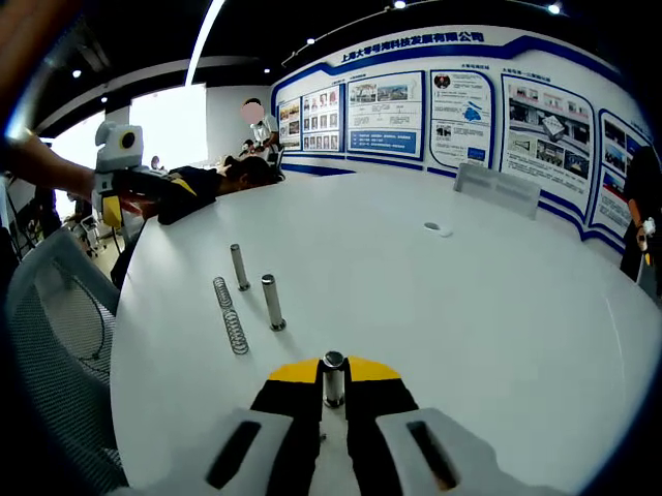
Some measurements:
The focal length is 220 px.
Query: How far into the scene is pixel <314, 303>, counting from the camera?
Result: Relative to the camera, pixel <314, 303> sits at a depth of 236 mm.
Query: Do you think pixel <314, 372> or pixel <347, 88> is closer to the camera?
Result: Pixel <314, 372> and pixel <347, 88> differ in depth, and the closer of them is pixel <314, 372>.
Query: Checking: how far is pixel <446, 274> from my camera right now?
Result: The z-distance from the camera to pixel <446, 274> is 284 mm.
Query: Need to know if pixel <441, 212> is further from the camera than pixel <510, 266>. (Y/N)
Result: Y.
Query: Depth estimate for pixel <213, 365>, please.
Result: Seen from the camera, pixel <213, 365> lies at a depth of 154 mm.
